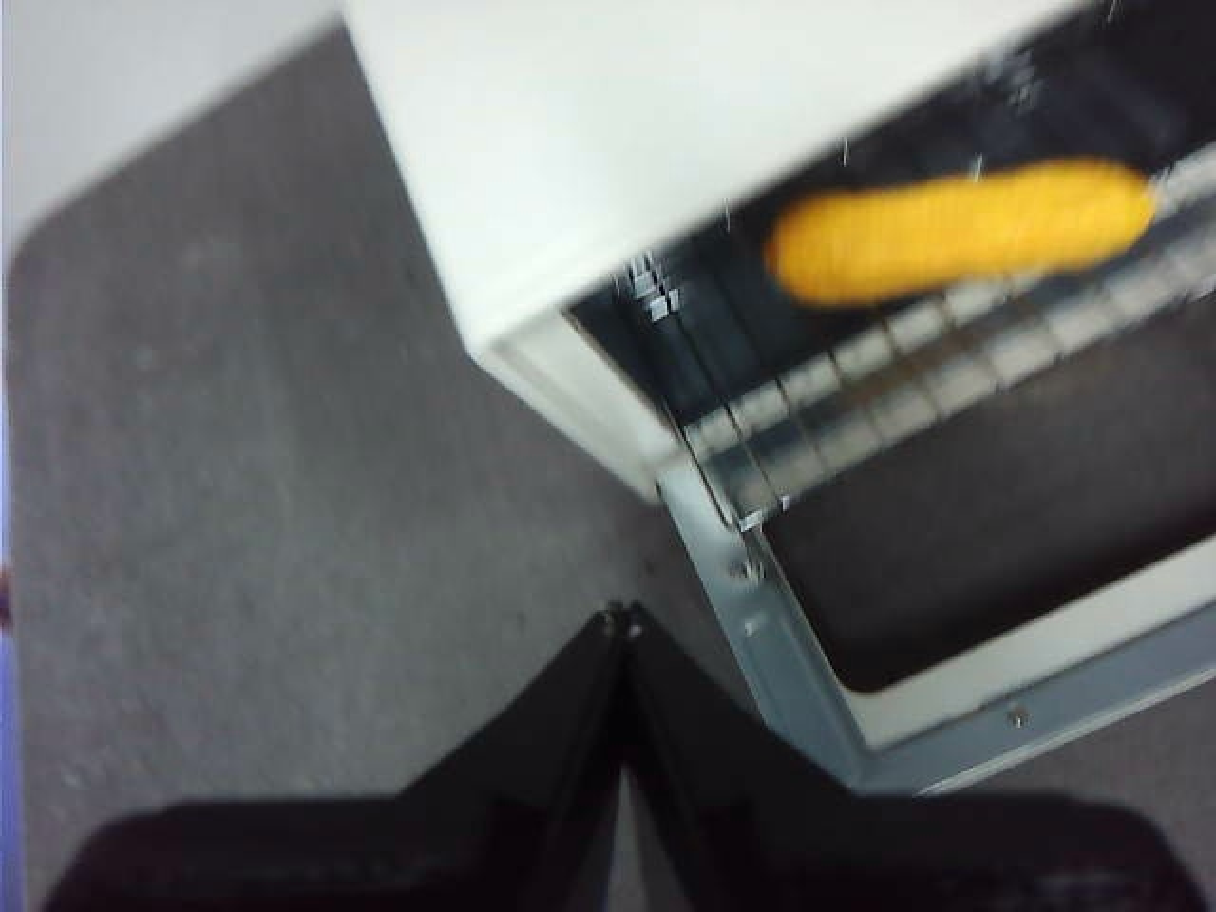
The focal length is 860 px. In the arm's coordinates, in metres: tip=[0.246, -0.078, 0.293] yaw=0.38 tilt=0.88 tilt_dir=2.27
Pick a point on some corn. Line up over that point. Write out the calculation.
Corn: at (960, 228)
Going straight down, the gripper lands at: (873, 809)
Offset right in the picture ≈ 0.069 m
Offset up in the picture ≈ 0.170 m
Picture right, in the arm's axes = (cos(yaw), sin(yaw)) = (cos(0.38), sin(0.38)) = (0.929, 0.371)
Picture up, in the arm's axes = (-sin(yaw), cos(yaw)) = (-0.371, 0.929)
Move = offset right × picture right + offset up × picture up = 0.069 × (0.929, 0.371) + 0.170 × (-0.371, 0.929) = (0.001, 0.184) m
Goal = tip + move = (0.246, -0.078) + (0.001, 0.184) = (0.247, 0.106) m
Distance to move = √(0.001² + 0.184²) = 0.184 m
Lined up before the move (within 0.02 m)? 0.184 ≥ 0.02, so no
